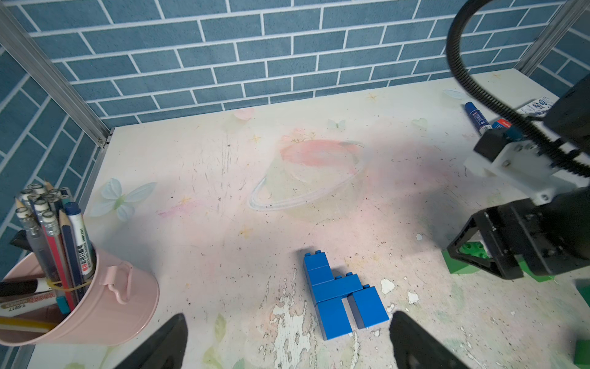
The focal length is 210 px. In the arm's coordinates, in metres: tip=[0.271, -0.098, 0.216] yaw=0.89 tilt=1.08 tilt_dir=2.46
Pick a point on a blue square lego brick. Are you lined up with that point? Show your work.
Blue square lego brick: pixel (332, 318)
Spot straight below the gripper: (288, 338)
Offset right in the image ≈ 0.055 m
Offset up in the image ≈ 0.018 m
Image right, in the arm's axes = (cos(yaw), sin(yaw)) = (cos(0.89), sin(0.89)) = (0.629, 0.777)
Image up, in the arm's axes = (-sin(yaw), cos(yaw)) = (-0.777, 0.629)
Move = offset right × image right + offset up × image up = 0.055 × (0.629, 0.777) + 0.018 × (-0.777, 0.629) = (0.021, 0.054) m
Goal = tip + move = (0.271, -0.098) + (0.021, 0.054) = (0.292, -0.044) m
Distance to move = √(0.021² + 0.054²) = 0.058 m
Lined up (within 0.02 m)? 0.058 ≥ 0.02, so no
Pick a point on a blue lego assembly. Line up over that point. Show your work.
Blue lego assembly: pixel (330, 288)
Spot straight below the gripper: (288, 338)
Offset right in the image ≈ 0.056 m
Offset up in the image ≈ 0.049 m
Image right, in the arm's axes = (cos(yaw), sin(yaw)) = (cos(0.89), sin(0.89)) = (0.629, 0.777)
Image up, in the arm's axes = (-sin(yaw), cos(yaw)) = (-0.777, 0.629)
Move = offset right × image right + offset up × image up = 0.056 × (0.629, 0.777) + 0.049 × (-0.777, 0.629) = (-0.003, 0.074) m
Goal = tip + move = (0.271, -0.098) + (-0.003, 0.074) = (0.268, -0.024) m
Distance to move = √((-0.003)² + 0.074²) = 0.074 m
Lined up before the move (within 0.02 m)? 0.074 ≥ 0.02, so no
